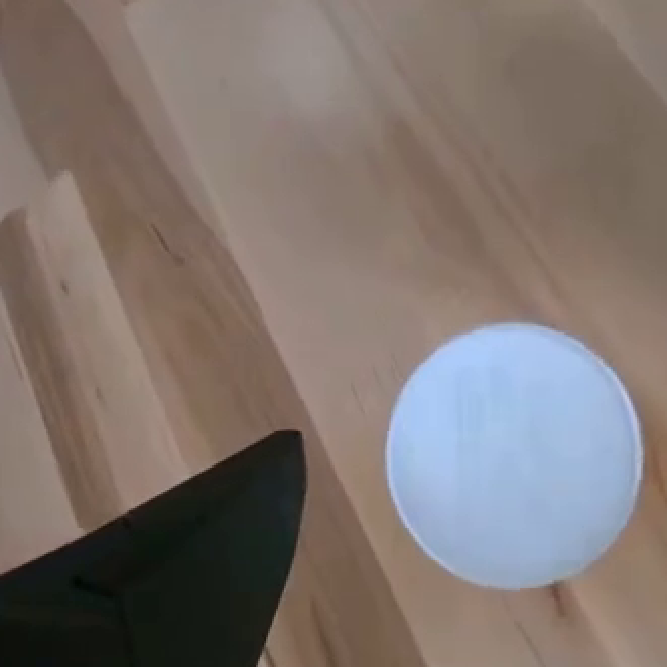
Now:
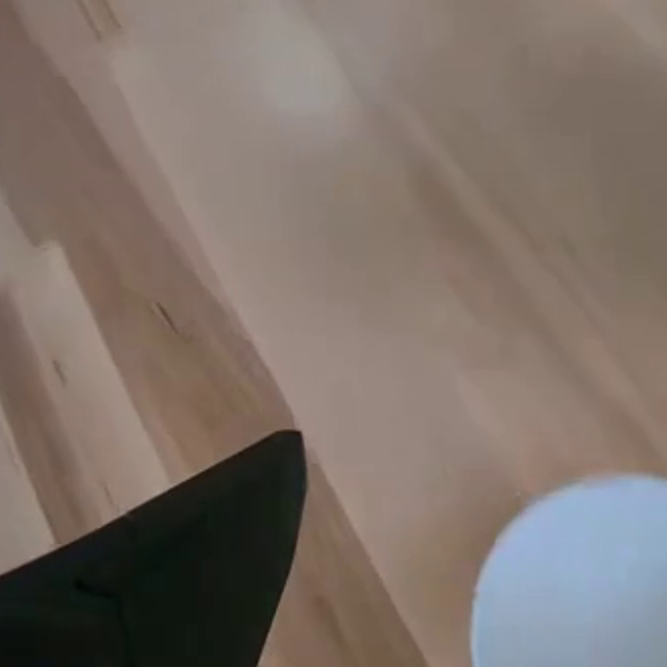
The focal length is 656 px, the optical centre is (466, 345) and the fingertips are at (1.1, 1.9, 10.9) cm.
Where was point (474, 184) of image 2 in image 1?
[442, 134]
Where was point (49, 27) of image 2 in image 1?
out of view
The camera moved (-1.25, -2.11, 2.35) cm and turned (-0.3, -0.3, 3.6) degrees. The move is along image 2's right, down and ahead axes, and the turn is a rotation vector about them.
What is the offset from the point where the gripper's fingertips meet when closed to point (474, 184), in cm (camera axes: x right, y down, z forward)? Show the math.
Match in image 1: (442, 134)
Lens distortion: small
Without the rotation = (442, 134) rotated by (0.3, 0.3, -3.6) degrees = (432, 132)
Disparity in y = 132 - 184 = -52 px
Pixels from centre = 132 - 345 = -213 px
Depth = (focal length * move down - pixels from centre * move ahead) / disparity = (656 * (-2.11) - (-213) * 2.35) / (-52) = (-1384.16 - (-500.55)) / (-52) = -883.61 / (-52) = 17.0 cm
Right of the camera = (x - centre x) * depth / focal length = (474 - 466) * 17.0 / 656 = 0.2 cm
Down from the camera = (y - centre y) * depth / focal length = (184 - 345) * 17.0 / 656 = -4.2 cm
From the fingertips = (right, down, depth) - fingertips = (0.2, -4.2, 17.0) - (1.1, 1.9, 10.9) = (-0.9, -6.1, 6.1) cm
Between the fingers? no
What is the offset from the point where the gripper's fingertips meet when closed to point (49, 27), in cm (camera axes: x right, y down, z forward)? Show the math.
Match in image 1: out of view, so can't triangulate
Depth by eye ~ 23.3 cm
Right of the camera ~ -15.0 cm
Down from the camera ~ -11.5 cm
From the fingertips = (right, down, depth) - fingertips = (-15.0, -11.5, 23.3) - (1.1, 1.9, 10.9) = (-16.1, -13.4, 12.4) cm
Between the fingers? no
